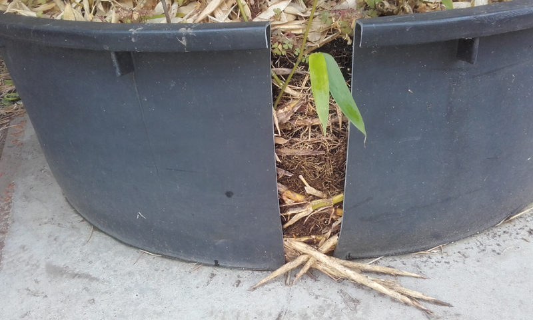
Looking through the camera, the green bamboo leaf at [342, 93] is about 106 cm away.
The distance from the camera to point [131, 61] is 115 cm.
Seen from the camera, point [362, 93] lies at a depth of 115 cm.
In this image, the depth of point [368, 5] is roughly 119 cm.
